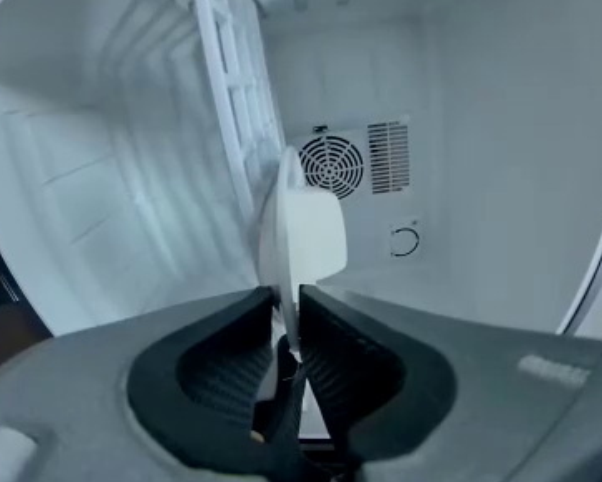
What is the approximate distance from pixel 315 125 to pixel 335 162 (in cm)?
4.8

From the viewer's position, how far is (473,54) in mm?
143

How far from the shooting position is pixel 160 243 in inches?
13.21

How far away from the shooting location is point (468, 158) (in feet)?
0.679

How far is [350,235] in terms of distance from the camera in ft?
1.089

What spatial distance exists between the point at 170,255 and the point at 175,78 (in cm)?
24.8

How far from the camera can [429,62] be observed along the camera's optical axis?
20.3cm

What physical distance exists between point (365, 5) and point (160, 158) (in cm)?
29.9

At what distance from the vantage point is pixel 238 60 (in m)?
0.107

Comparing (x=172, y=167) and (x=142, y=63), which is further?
(x=172, y=167)

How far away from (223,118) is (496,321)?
27.7 centimetres

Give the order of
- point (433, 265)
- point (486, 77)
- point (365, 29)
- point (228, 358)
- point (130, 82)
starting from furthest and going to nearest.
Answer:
point (433, 265) → point (130, 82) → point (365, 29) → point (486, 77) → point (228, 358)

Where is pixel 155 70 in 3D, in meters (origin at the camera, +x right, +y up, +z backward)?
(-0.173, 0.188, -0.219)

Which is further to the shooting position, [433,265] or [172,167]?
[433,265]

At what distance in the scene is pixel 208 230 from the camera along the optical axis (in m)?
0.343

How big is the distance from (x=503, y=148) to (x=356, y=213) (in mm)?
183

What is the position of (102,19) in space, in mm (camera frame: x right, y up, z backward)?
(-138, 139, -96)

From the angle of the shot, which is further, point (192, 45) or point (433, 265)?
point (433, 265)

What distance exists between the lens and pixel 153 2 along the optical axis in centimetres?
9.8

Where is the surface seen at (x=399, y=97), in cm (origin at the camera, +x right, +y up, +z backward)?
(11.2, 15.1, -23.2)

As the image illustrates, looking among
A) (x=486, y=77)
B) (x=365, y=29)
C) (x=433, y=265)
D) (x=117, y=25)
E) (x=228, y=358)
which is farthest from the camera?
(x=433, y=265)

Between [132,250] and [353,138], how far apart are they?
29.8 cm

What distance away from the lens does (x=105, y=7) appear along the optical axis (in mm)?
84
